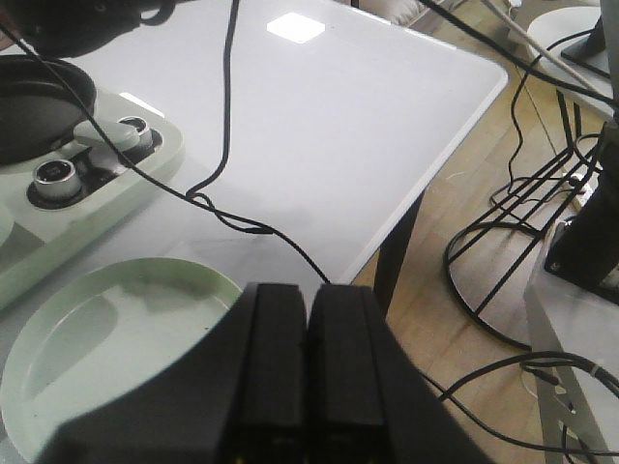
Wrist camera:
For this photo, is pixel x=285, y=71 or pixel x=280, y=303 closer to the camera? Pixel x=280, y=303
Which one's nearer, pixel x=204, y=297 or pixel x=255, y=72? Pixel x=204, y=297
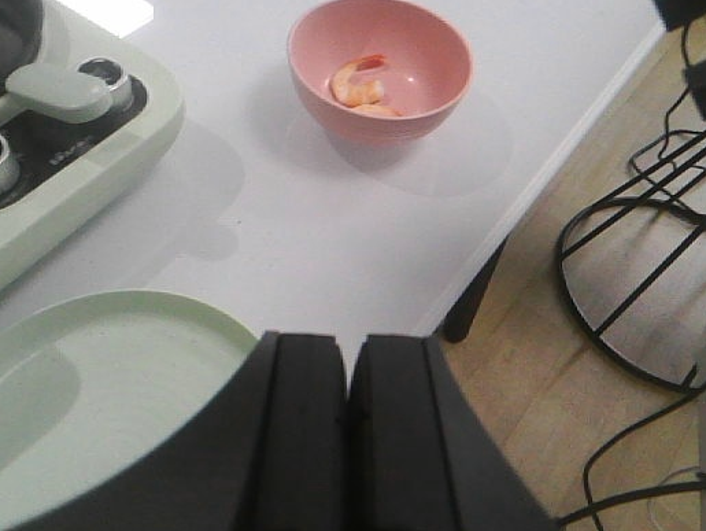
For this photo, is pixel x=52, y=454 or pixel x=661, y=6 closer to the camera? Pixel x=661, y=6
Which one's nearer, pixel x=270, y=346 or pixel x=220, y=261? Pixel x=270, y=346
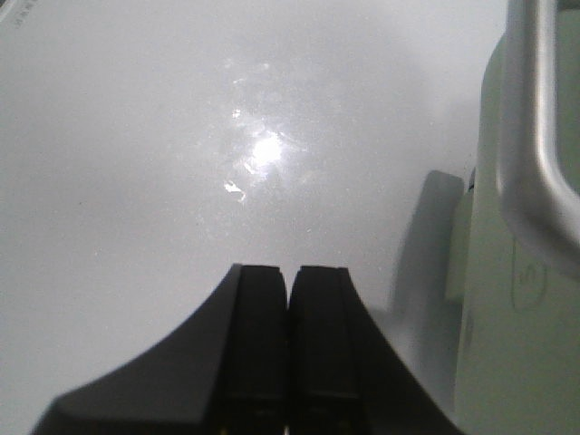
For this photo, is pixel x=411, y=21 or pixel x=17, y=44 closer to the camera? Pixel x=17, y=44
Which one's nearer, pixel x=198, y=15 or pixel x=556, y=233? Pixel x=556, y=233
